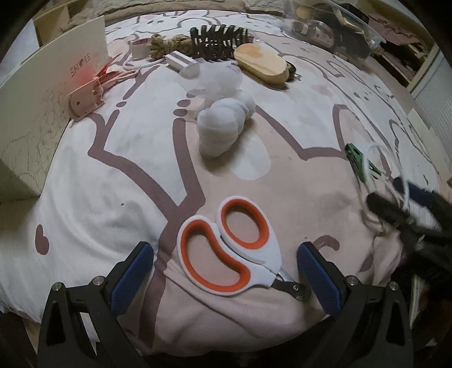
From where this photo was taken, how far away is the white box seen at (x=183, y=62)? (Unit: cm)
About 17 cm from the camera.
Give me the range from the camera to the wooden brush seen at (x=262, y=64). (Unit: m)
The camera is 0.18 m from the wooden brush seen at (x=262, y=64).
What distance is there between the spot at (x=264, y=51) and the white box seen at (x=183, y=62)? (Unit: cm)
Estimated: 11 cm.
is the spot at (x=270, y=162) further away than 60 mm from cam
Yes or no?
yes
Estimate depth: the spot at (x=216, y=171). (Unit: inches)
I'd say 5 in.
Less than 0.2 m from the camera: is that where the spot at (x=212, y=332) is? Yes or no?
yes
